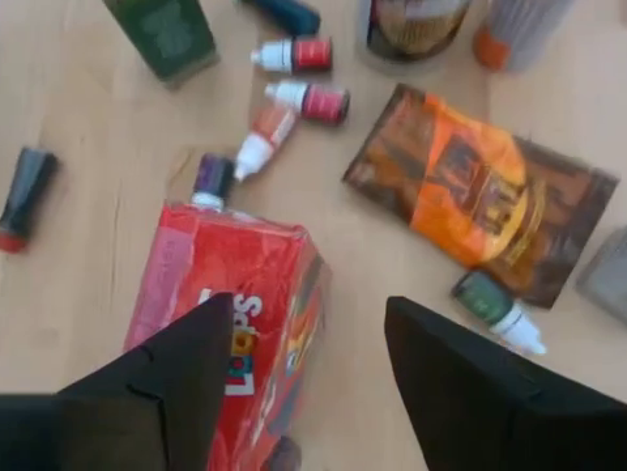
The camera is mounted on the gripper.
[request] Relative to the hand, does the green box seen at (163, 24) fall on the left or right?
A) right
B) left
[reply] B
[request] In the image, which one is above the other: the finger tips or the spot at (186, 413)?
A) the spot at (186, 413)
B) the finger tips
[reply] B
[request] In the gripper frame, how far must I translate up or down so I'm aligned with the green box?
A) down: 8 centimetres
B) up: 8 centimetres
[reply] B
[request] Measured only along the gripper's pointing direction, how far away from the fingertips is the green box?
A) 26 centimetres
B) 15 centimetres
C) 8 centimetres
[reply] B
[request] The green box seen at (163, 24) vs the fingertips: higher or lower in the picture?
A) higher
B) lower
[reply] A
